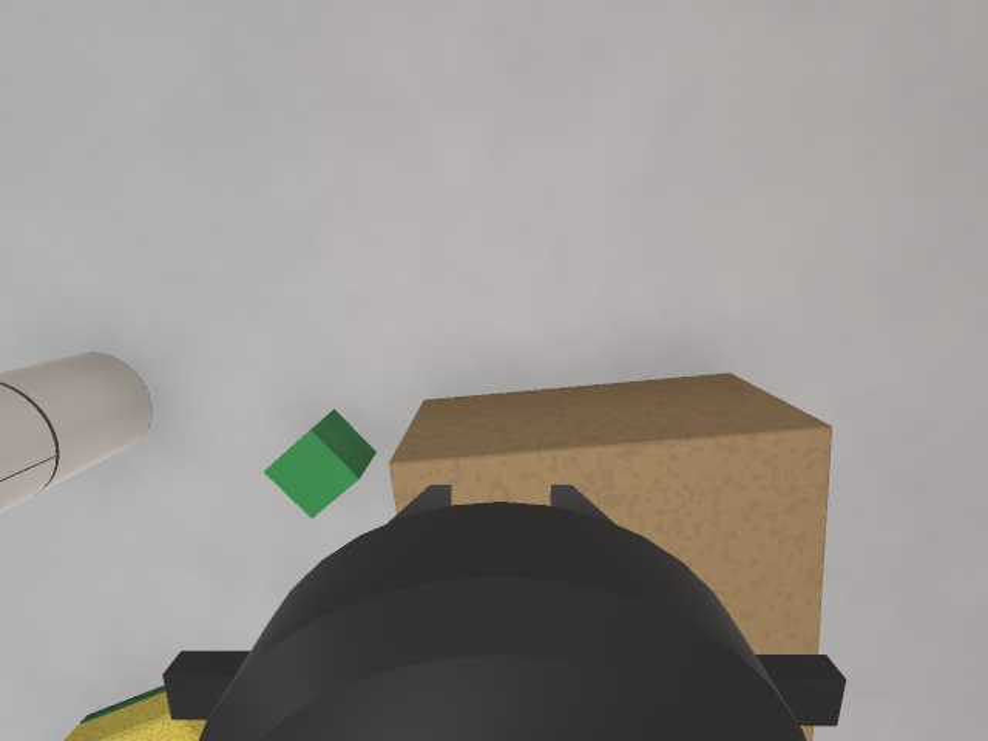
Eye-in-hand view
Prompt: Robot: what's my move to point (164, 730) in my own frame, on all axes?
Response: left by 18.4 centimeters; down by 18.4 centimeters; forward by 7.6 centimeters

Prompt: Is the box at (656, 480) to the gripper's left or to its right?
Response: right

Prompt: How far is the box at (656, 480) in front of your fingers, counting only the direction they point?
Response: 2.6 centimeters

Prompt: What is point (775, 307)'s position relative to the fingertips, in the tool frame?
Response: right by 13.5 centimeters; up by 4.4 centimeters; forward by 10.7 centimeters

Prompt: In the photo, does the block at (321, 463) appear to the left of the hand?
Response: yes

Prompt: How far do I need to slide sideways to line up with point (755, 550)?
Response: right by 9.4 centimeters

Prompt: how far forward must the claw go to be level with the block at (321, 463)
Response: 7.5 centimeters

